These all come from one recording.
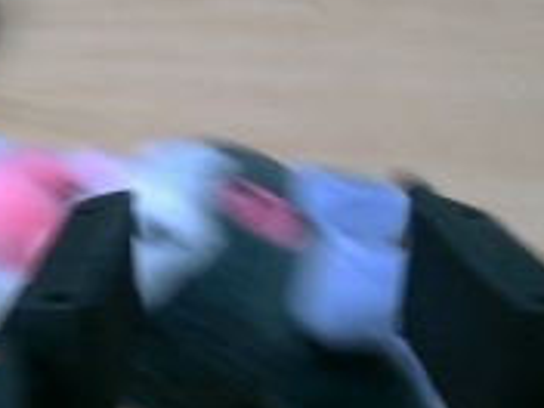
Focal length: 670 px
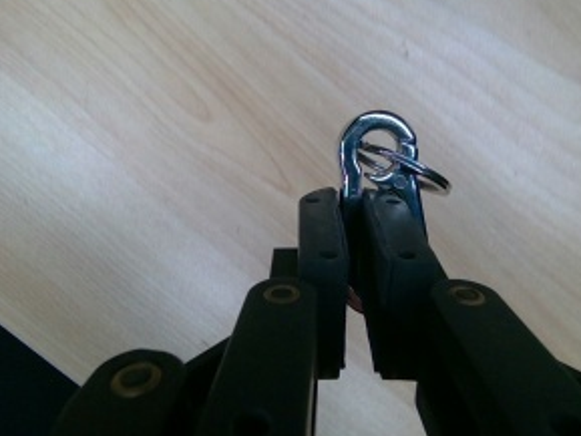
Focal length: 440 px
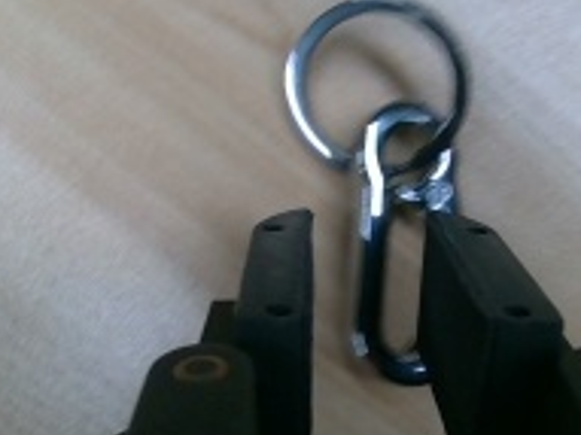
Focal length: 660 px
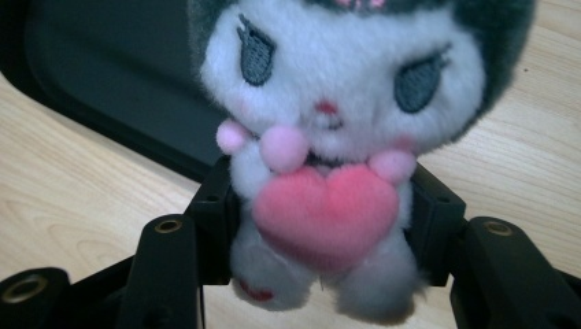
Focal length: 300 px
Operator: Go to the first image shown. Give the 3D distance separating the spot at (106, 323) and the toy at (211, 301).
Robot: 1.3 inches
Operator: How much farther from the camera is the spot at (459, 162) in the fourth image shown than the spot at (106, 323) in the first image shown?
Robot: 4.7 inches
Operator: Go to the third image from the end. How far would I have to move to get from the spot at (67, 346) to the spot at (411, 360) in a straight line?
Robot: 7.1 inches
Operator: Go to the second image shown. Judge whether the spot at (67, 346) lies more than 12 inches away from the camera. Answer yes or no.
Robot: no
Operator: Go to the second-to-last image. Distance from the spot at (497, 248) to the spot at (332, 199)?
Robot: 1.2 inches
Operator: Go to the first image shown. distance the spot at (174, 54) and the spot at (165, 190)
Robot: 5.9 inches
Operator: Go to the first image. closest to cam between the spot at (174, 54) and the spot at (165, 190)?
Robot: the spot at (165, 190)
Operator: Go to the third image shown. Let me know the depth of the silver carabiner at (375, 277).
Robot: 3.8 inches
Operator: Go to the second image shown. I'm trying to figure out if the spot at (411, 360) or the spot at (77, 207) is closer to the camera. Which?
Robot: the spot at (411, 360)
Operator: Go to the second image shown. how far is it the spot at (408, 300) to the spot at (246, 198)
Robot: 5.1 inches
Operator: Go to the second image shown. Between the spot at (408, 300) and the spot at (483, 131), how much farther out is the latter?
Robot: 4.5 inches
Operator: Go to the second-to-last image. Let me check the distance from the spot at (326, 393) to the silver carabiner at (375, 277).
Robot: 1.3 inches
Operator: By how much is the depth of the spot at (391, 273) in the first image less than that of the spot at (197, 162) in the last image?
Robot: 4.3 inches
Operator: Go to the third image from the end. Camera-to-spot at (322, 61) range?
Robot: 7.5 inches
